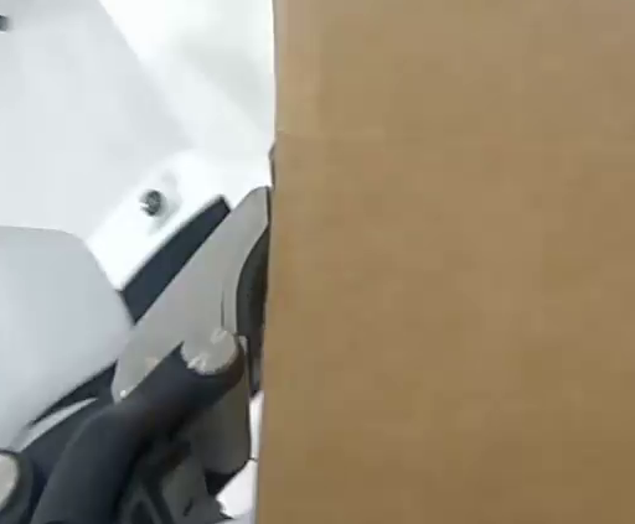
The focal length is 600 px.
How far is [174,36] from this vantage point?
52.2cm

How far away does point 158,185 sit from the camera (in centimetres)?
103.1

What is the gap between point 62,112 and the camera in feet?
5.62

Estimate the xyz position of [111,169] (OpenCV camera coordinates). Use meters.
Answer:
(-0.564, -0.268, 1.650)

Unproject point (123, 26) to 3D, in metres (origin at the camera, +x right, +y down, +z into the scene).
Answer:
(-0.182, -0.232, 0.549)

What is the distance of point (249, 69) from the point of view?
489 millimetres

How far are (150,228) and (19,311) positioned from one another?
556mm

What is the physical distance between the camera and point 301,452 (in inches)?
2.58

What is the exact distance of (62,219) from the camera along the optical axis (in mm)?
1783

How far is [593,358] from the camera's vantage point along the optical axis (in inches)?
2.87

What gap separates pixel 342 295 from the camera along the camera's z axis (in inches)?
3.04

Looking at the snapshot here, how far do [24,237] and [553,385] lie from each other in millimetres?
563

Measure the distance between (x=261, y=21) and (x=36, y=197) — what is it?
1.59m

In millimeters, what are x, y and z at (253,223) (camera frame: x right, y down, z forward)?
(-10, -7, 108)

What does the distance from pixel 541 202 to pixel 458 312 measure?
0.86 inches

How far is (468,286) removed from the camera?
78 mm

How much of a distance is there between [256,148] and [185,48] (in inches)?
4.72
